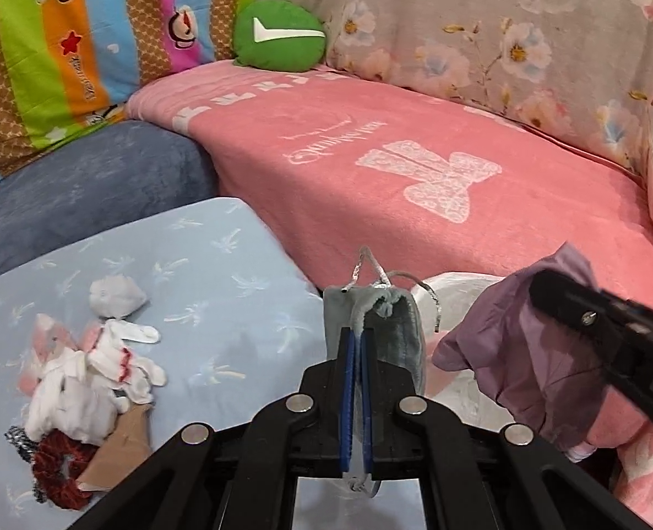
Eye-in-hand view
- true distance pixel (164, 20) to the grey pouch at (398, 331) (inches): 43
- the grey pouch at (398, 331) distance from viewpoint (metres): 0.13
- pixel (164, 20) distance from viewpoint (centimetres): 73
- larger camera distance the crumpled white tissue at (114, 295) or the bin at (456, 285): bin
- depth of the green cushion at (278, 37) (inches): 39
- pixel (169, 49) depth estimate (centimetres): 82
